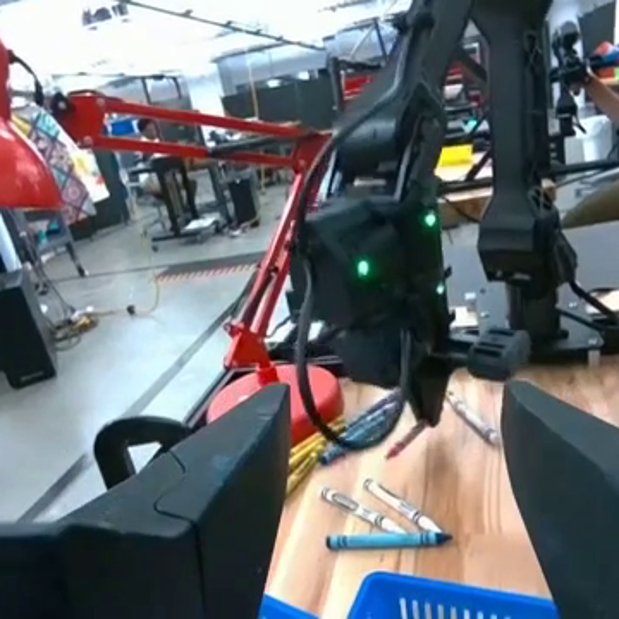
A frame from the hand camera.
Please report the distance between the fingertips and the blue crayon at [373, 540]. approximately 32.9 cm
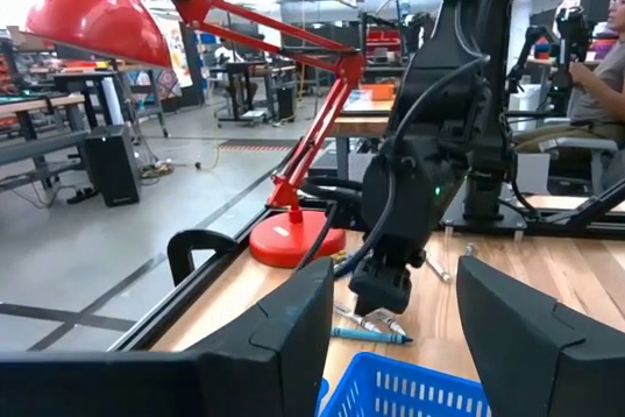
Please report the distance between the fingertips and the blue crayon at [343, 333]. approximately 31.2 cm
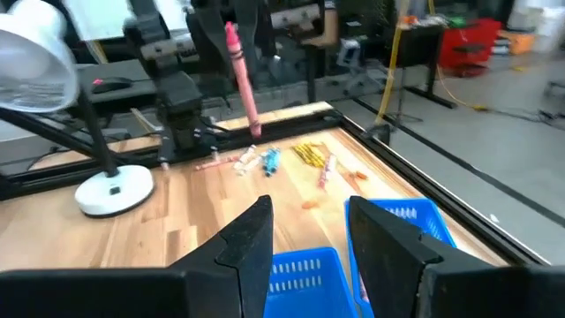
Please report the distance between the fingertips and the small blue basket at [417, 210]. approximately 31.4 cm
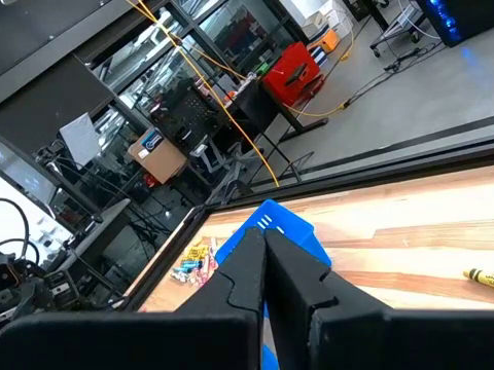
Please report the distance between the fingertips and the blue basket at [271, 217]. approximately 37.3 cm
